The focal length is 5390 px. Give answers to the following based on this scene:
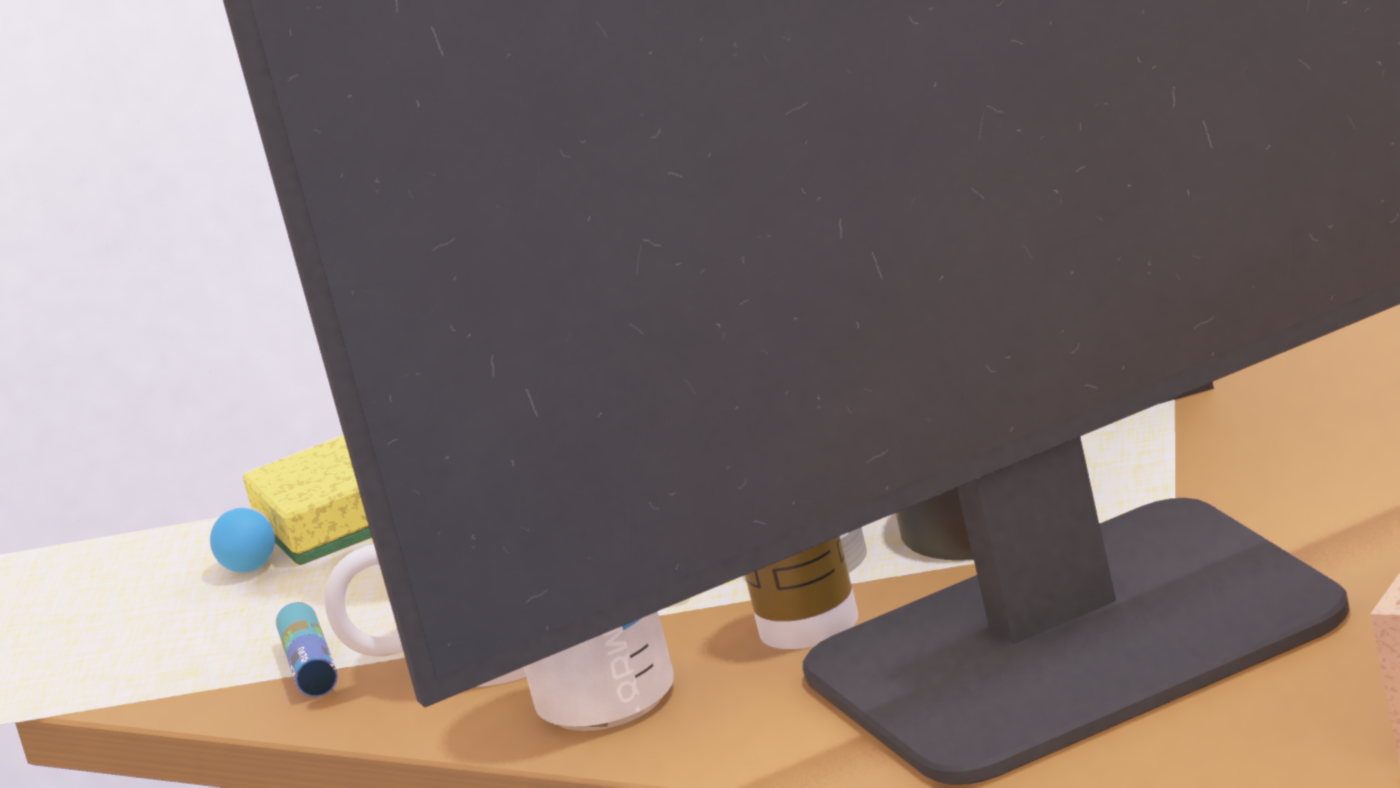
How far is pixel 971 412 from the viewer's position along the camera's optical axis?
2.430 meters

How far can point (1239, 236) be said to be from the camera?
96.93 inches

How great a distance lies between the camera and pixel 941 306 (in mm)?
2407

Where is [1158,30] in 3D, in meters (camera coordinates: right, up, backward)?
(0.205, 0.163, -2.412)

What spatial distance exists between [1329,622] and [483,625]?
0.390 metres

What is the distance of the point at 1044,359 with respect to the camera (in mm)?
2438

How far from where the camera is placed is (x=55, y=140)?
10.130 ft

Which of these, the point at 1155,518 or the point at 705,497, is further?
the point at 1155,518

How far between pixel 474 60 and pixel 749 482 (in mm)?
244

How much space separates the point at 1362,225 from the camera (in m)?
2.488

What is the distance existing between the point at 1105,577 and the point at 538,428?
0.310m

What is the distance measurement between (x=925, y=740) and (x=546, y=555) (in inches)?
7.81

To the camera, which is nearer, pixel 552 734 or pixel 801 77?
pixel 801 77

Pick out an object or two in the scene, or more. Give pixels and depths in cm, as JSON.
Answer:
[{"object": "battery", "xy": [306, 649], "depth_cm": 262.5}]

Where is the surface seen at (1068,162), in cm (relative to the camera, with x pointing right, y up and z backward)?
(16.5, 10.4, -241.3)

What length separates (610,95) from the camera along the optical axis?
7.572ft

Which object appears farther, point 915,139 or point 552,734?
point 552,734

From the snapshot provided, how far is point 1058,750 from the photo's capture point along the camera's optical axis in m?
2.407
